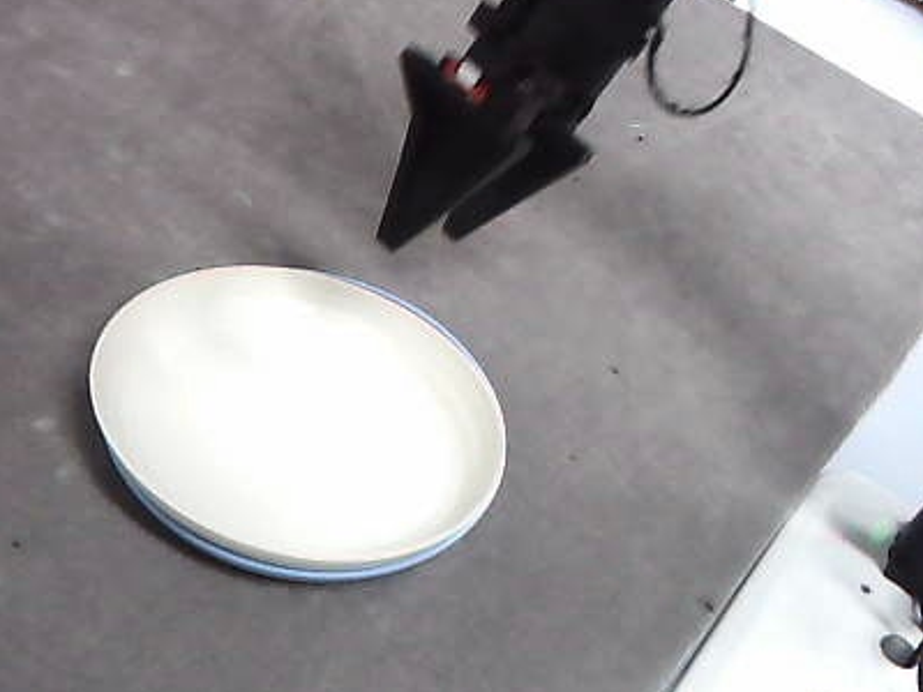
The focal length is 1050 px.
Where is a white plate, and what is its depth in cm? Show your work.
Location: (289, 409)
Edges: (96, 413), (502, 423)
Size in pixels = sqrt((502 - 96)**2 + (423 - 413)**2) = 406 px
Actual size ~ 20.1 cm
Depth = focal length * actual size / size in pixels = 1050 * 20.1 / 406 = 52.0 cm
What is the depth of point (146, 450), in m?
0.50
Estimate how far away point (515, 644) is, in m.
0.49
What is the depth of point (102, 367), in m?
0.49
